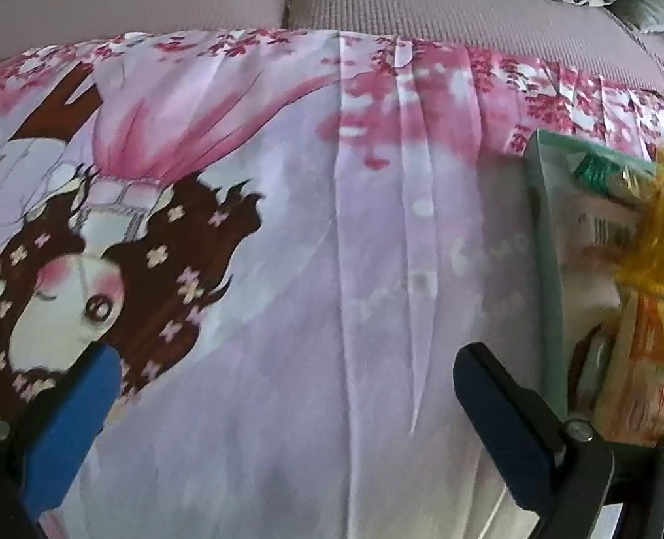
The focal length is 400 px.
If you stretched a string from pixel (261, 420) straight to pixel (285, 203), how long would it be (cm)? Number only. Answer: 13.0
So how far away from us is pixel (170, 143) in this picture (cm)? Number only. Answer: 26.4
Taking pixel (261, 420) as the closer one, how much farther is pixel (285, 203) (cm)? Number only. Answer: 5.9
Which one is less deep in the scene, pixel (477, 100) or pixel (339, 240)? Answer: pixel (339, 240)
